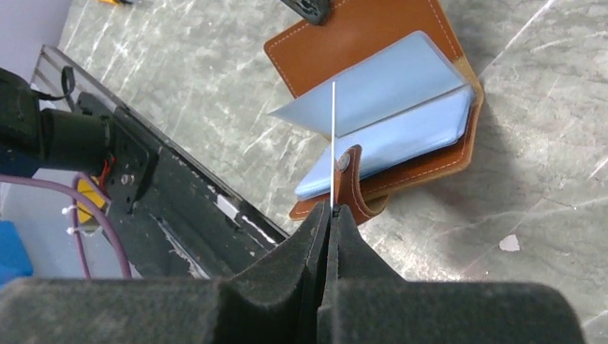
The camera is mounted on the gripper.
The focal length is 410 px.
**Question:** depth from camera for the snap strap seen at [352, 183]
a) 5.7 inches
b) 11.7 inches
**Answer:** a) 5.7 inches

**Question:** The point at [153, 311] vs the sleeves seen at [383, 92]: is the first one farther from the camera?
a) No
b) Yes
**Answer:** a) No

**Question:** Need depth of the point at [422, 206] from the camera.
a) 17.4 inches
b) 4.8 inches
c) 33.0 inches
d) 9.2 inches
**Answer:** d) 9.2 inches

**Question:** Give me the depth of the point at [488, 208].
a) 8.2 inches
b) 4.2 inches
**Answer:** a) 8.2 inches

